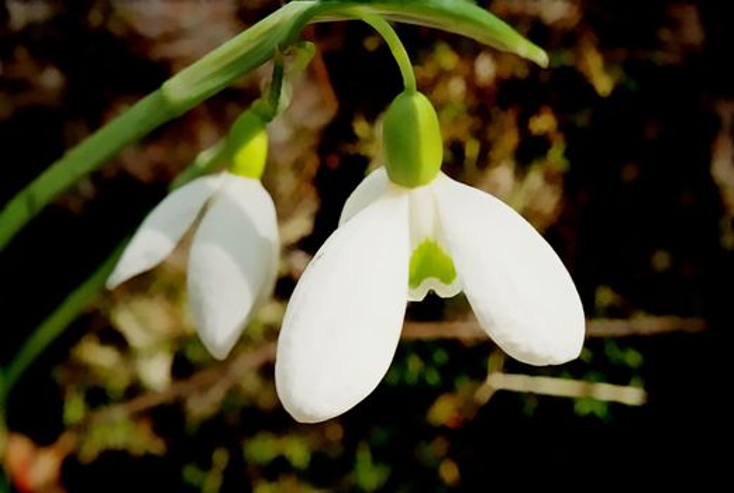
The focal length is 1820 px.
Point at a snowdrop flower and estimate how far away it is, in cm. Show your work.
Pixel: (417, 261)
Edge pixels: (276, 359), (521, 219)
Span in the image = √((521 - 276)² + (359 - 219)²) = 282 px
True span ≈ 2.6 cm
Depth = focal length · true span / span in the image = 1820 · 2.6 / 282 = 16.8 cm
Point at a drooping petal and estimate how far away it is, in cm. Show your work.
Pixel: (345, 314)
Edge pixels: (303, 421), (396, 190)
Span in the image = √((396 - 303)² + (421 - 190)²) = 249 px
True span ≈ 2.2 cm
Depth = focal length · true span / span in the image = 1820 · 2.2 / 249 = 16.1 cm
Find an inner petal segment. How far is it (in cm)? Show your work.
Pixel: (428, 250)
Edge pixels: (420, 188), (436, 293)
Span in the image = √((436 - 420)² + (293 - 188)²) = 106 px
True span ≈ 1.0 cm
Depth = focal length · true span / span in the image = 1820 · 1.0 / 106 = 17.2 cm
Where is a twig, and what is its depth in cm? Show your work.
Pixel: (564, 388)
Edge pixels: (486, 381), (645, 396)
Span in the image = √((645 - 486)² + (396 - 381)²) = 160 px
True span ≈ 2.2 cm
Depth = focal length · true span / span in the image = 1820 · 2.2 / 160 = 25.0 cm
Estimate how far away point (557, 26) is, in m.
0.247
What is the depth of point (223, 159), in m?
0.196
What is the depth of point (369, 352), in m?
0.163
